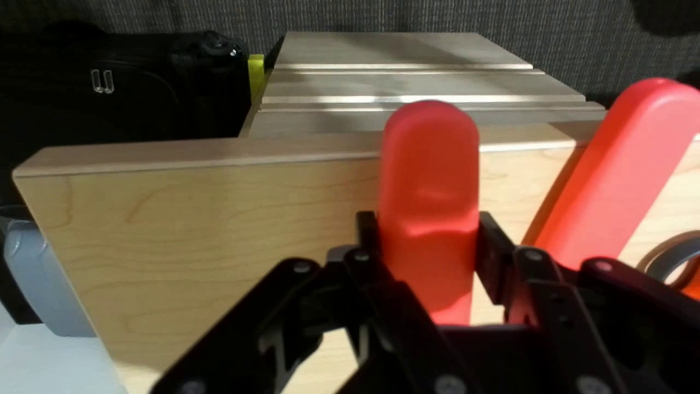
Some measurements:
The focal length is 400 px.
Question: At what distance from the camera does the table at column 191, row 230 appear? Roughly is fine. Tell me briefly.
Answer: I'd estimate 188 mm.

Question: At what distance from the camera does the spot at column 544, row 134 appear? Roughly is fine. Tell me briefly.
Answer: I'd estimate 186 mm.

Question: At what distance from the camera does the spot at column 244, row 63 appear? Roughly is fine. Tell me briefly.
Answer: I'd estimate 781 mm.

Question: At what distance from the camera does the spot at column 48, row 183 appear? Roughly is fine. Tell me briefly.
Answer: I'd estimate 168 mm.

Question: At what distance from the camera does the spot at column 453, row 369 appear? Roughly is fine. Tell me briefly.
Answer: I'd estimate 73 mm.

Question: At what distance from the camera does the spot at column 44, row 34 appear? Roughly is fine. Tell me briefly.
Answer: I'd estimate 701 mm.

